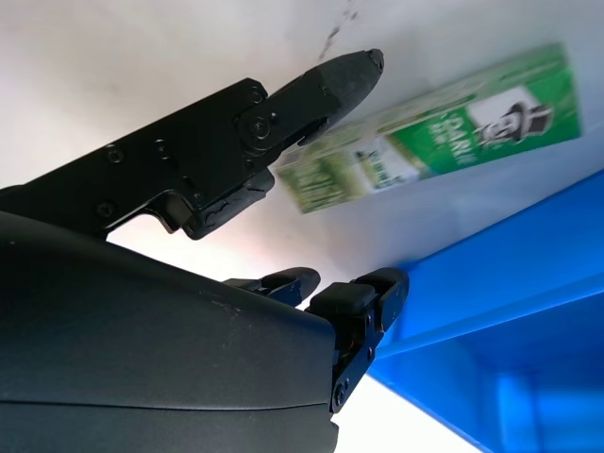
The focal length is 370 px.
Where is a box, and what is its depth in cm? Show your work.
Position in the image: (516, 108)
Endpoints: (285, 184), (573, 88)
Size in the image = √((573 - 285)² + (184 - 88)²) = 304 px
True size ≈ 13.6 cm
Distance = focal length × true size / size in the image = 370 × 13.6 / 304 = 16.6 cm
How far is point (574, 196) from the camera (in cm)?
18.4
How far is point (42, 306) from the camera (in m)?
0.048
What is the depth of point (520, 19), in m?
0.156
